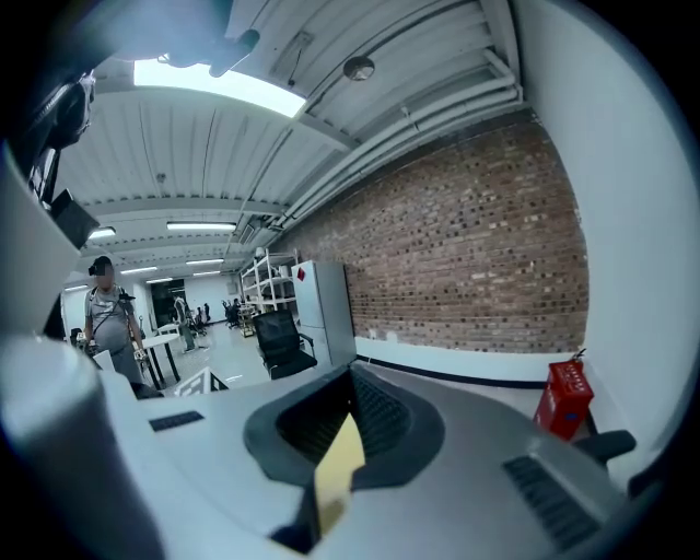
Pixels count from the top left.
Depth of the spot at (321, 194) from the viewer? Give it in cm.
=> 209.5
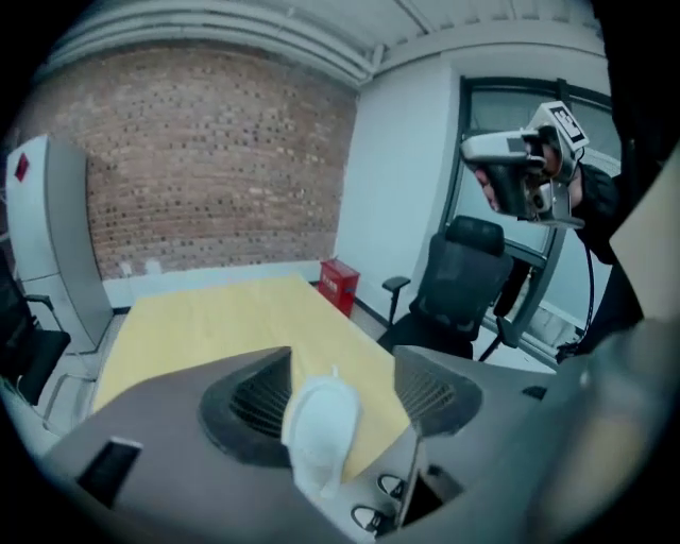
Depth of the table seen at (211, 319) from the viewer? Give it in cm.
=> 33.1
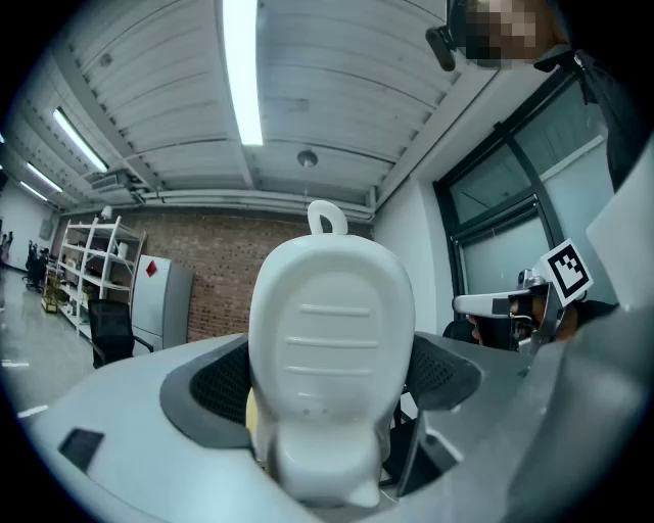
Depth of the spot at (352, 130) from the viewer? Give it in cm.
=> 127.7
